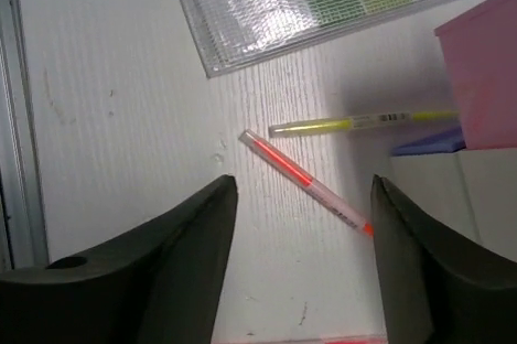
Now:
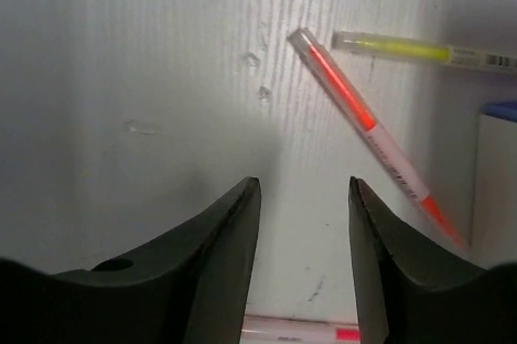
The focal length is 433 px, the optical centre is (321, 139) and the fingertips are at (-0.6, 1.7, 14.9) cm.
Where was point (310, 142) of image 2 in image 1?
[271, 203]
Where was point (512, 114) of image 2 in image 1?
[405, 150]
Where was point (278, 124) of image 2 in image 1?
[245, 196]
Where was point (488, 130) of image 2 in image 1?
[397, 166]
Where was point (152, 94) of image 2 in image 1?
[157, 195]
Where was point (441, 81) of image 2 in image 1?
[353, 141]
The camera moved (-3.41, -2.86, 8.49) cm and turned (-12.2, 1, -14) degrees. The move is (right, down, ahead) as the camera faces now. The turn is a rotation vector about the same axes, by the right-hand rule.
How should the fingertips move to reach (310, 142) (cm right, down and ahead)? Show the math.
In image 1: (271, 203)
Lens distortion: small
Corrected for the turn = (271, 203) rotated by (12.2, -1, 14) degrees = (261, 96)
Disparity in x = 261 - 310 = -49 px
Pixels from centre = 261 - 321 = -60 px
Depth = (focal length · move right - pixels from centre · move ahead) / disparity = (433 · (-3.41) - (-60) · 8.49) / (-49) = (-1476.53 - (-509.4)) / (-49) = -967.13 / (-49) = 19.7 cm
Right of the camera = (x - centre x) · depth / focal length = (310 - 321) · 19.7 / 433 = -0.5 cm
Down from the camera = (y - centre y) · depth / focal length = (142 - 139) · 19.7 / 433 = 0.1 cm
From the fingertips = (right, down, depth) - fingertips = (-0.5, 0.1, 19.7) - (-0.6, 1.7, 14.9) = (0.1, -1.6, 4.8) cm
Between the fingers? no
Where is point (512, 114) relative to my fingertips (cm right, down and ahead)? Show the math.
In image 1: (405, 150)
Lens distortion: small
Corrected for the turn = (405, 150) rotated by (12.2, -1, 14) degrees = (404, 77)
Disparity in x = 404 - 512 = -108 px
Pixels from centre = 404 - 321 = 83 px
Depth = (focal length · move right - pixels from centre · move ahead) / disparity = (433 · (-3.41) - 83 · 8.49) / (-108) = (-1476.53 - 704.67) / (-108) = -2181.2 / (-108) = 20.2 cm
Right of the camera = (x - centre x) · depth / focal length = (512 - 321) · 20.2 / 433 = 8.9 cm
Down from the camera = (y - centre y) · depth / focal length = (114 - 139) · 20.2 / 433 = -1.2 cm
From the fingertips = (right, down, depth) - fingertips = (8.9, -1.2, 20.2) - (-0.6, 1.7, 14.9) = (9.5, -2.9, 5.3) cm
Between the fingers? no
